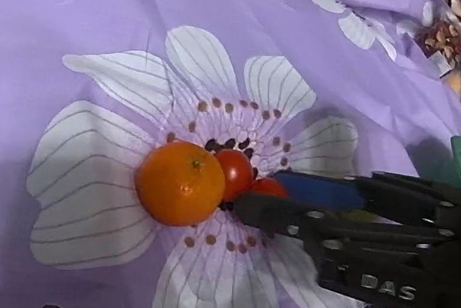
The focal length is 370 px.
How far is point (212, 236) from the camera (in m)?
0.20
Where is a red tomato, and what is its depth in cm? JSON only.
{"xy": [238, 171], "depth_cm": 20.2}
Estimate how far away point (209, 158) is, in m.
0.18
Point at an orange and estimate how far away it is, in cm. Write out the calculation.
Location: (178, 182)
Endpoints: (150, 153), (211, 214)
Apparent size = sqrt((211 - 150)^2 + (214 - 153)^2) = 86 px
Real size: about 4.1 cm
Distance from the camera = focal length * real size / apparent size = 370 * 4.1 / 86 = 17.6 cm
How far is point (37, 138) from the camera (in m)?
0.15
